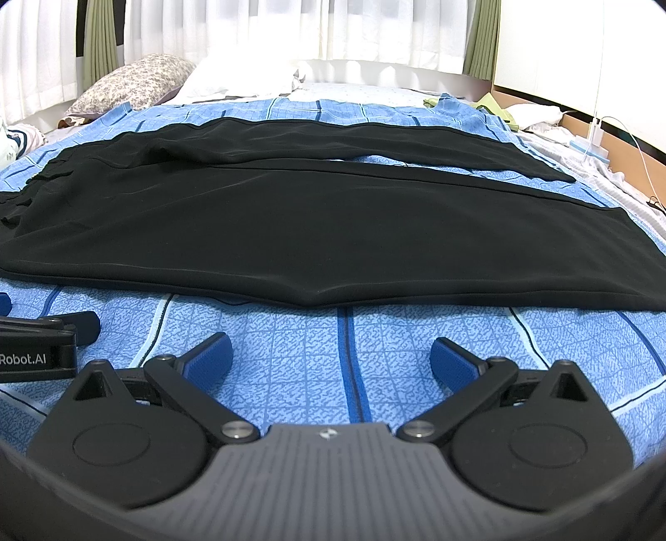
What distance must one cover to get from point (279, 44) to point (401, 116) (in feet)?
3.922

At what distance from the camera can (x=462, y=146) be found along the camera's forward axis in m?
0.473

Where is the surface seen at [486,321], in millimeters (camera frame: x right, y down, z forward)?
(94, 33, 168)

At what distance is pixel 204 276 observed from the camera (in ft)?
0.577

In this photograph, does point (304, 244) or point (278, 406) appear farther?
point (304, 244)

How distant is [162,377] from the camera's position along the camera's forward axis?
0.075 meters

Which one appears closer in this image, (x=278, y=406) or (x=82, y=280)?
(x=278, y=406)

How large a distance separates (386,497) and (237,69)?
1239 millimetres

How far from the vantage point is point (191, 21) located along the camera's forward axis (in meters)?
1.203

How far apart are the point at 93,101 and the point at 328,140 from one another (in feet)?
3.662

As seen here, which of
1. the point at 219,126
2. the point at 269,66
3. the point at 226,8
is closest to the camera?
the point at 219,126

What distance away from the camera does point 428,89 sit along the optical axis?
1524mm

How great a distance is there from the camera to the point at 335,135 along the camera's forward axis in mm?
443

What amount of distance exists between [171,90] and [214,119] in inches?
33.41

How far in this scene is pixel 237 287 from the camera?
17.3cm

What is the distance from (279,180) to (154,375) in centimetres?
25.5

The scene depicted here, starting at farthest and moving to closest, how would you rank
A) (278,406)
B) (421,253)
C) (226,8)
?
(226,8), (421,253), (278,406)

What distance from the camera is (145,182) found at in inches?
11.94

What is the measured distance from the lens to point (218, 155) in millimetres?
342

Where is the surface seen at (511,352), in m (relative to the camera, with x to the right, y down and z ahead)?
(0.102, 0.048, 0.149)

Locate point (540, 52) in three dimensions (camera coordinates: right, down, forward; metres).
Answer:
(0.870, -0.879, 0.830)

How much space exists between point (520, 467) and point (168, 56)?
67.11 inches

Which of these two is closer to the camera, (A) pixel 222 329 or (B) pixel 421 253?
(A) pixel 222 329
